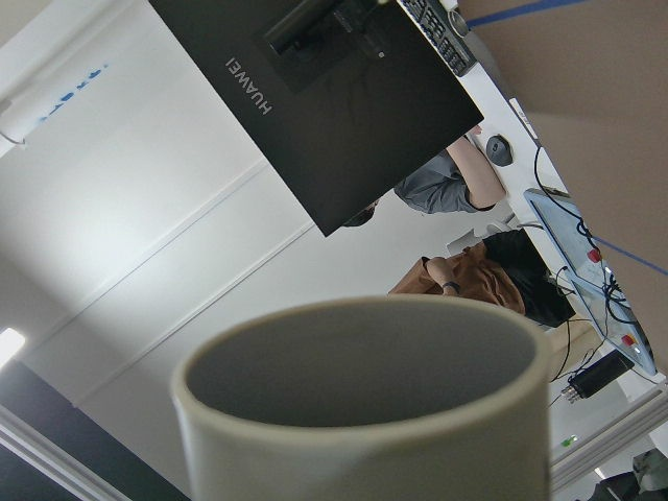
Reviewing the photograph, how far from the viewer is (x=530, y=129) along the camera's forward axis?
32.33 inches

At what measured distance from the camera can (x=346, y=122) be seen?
2.529 ft

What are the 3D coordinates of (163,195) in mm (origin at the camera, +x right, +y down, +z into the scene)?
(-914, -283, 2567)

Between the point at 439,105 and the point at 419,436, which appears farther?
the point at 439,105

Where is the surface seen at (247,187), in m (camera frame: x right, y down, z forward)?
(-0.472, -0.333, 2.608)

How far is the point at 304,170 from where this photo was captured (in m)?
0.78

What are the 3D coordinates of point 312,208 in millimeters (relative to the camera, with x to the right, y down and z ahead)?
(-37, -66, 777)

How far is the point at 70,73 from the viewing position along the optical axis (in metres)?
2.12

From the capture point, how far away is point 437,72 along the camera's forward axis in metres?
0.77

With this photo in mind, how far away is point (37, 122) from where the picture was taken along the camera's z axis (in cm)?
216.7

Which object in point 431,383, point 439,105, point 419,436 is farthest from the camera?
point 439,105

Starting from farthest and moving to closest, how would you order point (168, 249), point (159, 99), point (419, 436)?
point (168, 249)
point (159, 99)
point (419, 436)

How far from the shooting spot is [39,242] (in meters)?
2.57

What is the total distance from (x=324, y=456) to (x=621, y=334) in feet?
4.71

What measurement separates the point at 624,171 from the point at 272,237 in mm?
2238

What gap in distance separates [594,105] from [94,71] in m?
2.21

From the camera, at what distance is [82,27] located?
2.03 metres

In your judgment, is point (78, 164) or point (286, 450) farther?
point (78, 164)

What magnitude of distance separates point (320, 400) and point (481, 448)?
8.1 centimetres

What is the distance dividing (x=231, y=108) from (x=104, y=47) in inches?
67.95

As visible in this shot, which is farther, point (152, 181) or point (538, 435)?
point (152, 181)

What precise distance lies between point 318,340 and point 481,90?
41.97 inches

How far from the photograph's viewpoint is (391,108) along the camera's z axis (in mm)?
768
